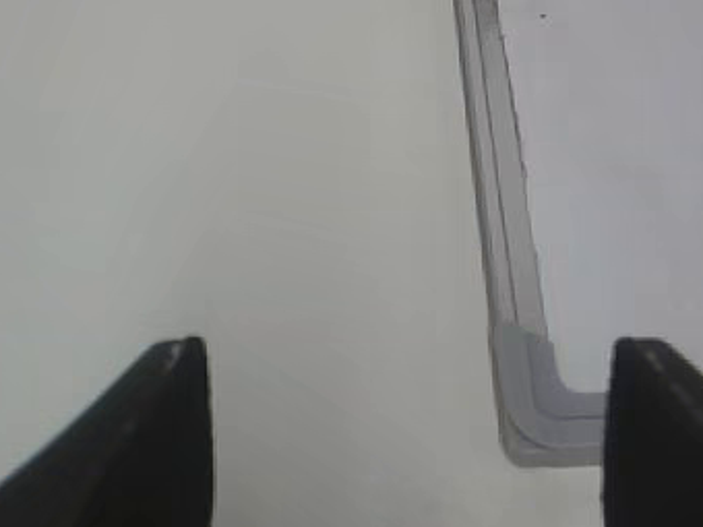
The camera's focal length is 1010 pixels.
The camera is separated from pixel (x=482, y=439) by 0.36 m.
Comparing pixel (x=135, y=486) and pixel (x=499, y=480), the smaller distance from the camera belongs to pixel (x=135, y=486).
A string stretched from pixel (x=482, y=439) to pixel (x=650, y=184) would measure 0.13 m.
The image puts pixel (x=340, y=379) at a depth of 0.38 m.
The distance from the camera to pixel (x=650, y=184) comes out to 0.41 m.
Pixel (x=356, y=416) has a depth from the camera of 0.37 m.
